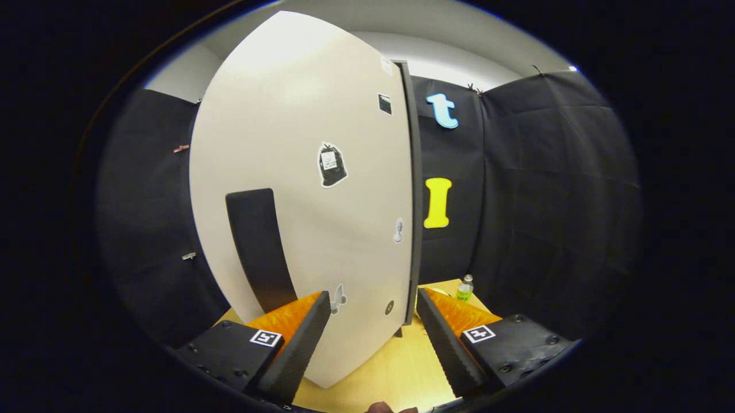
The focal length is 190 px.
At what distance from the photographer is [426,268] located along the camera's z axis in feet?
3.47

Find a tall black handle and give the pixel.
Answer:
(258, 247)

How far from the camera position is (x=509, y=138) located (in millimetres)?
794

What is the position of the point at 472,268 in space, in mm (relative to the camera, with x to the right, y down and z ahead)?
(702, 437, 1126)

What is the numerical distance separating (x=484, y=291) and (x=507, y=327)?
131.1 centimetres

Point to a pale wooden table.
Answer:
(395, 373)

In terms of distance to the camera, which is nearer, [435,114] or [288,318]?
[288,318]

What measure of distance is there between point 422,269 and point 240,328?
1.10 meters

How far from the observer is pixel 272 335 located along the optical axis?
7.0 centimetres

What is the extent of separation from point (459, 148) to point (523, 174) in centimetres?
42.1

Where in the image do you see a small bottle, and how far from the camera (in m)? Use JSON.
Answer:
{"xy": [464, 288], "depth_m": 0.617}

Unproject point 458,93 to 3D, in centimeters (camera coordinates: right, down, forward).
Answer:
(55.9, -89.0, 86.7)

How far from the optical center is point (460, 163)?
0.96m

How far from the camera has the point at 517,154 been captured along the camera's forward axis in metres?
0.77

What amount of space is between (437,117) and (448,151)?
0.24 metres

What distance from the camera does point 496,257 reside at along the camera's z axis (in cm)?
97.3

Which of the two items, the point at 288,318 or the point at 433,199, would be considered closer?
the point at 288,318

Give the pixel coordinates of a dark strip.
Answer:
(416, 188)

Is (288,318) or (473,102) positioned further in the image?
(473,102)

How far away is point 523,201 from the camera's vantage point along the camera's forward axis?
786 mm

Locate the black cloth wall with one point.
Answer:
[551, 201]

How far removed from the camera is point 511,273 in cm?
85.6

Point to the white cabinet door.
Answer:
[298, 189]
